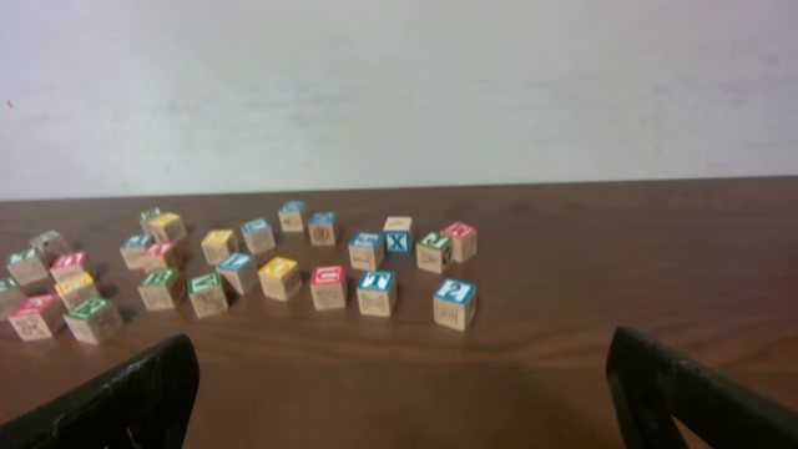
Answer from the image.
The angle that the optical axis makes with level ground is 29°.
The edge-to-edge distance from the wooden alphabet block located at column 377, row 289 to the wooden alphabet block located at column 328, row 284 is 1.6 cm.
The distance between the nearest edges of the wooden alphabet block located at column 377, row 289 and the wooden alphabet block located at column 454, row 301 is 4.0 cm.
